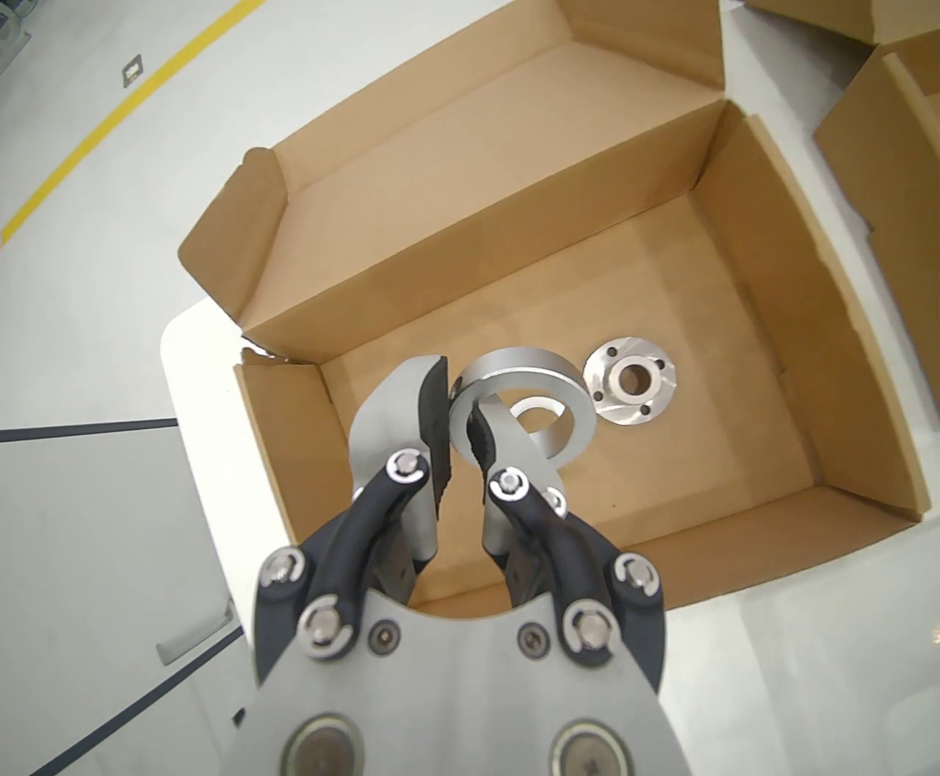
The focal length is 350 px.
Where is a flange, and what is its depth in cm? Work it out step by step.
Position in the image: (600, 382)
Endpoints: (616, 338), (647, 422)
Span in pixels = sqrt((647 - 616)^2 + (422 - 338)^2) = 90 px
Real span ≈ 5.6 cm
Depth = focal length * real span / span in pixels = 350 * 5.6 / 90 = 21.8 cm
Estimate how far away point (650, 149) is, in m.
0.18
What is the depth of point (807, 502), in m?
0.19
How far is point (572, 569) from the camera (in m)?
0.07
